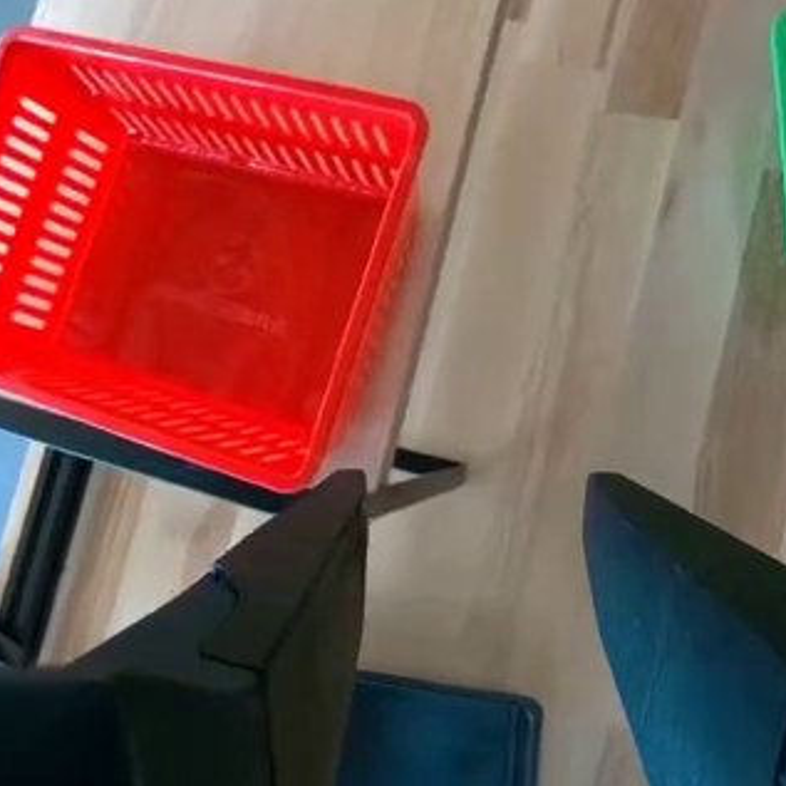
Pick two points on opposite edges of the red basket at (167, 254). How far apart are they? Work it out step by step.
Physical size ≈ 11.5 cm
Opposite edges: (102, 427), (233, 68)
Apparent size = √((233 − 102)² + (427 − 68)²) = 382 px
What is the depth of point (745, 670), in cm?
6.7
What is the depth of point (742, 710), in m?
0.068
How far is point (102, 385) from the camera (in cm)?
27.5
